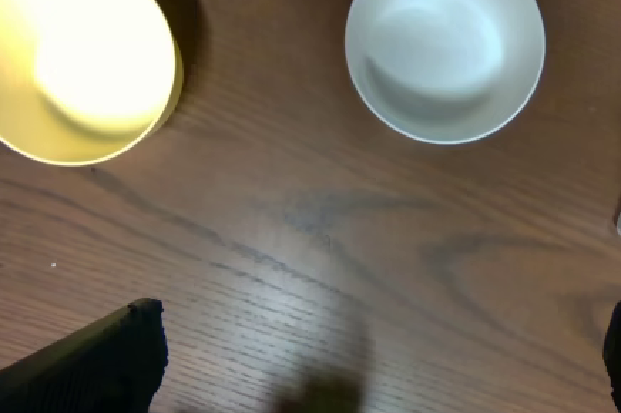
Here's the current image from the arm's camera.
**Question:** Is the left half of the image free of the part of the yellow bowl at (70, 54)?
**Answer:** no

**Question:** If the white bowl at (443, 33) gets towed away from the middle of the image, which side goes first, right or left?
**Answer:** right

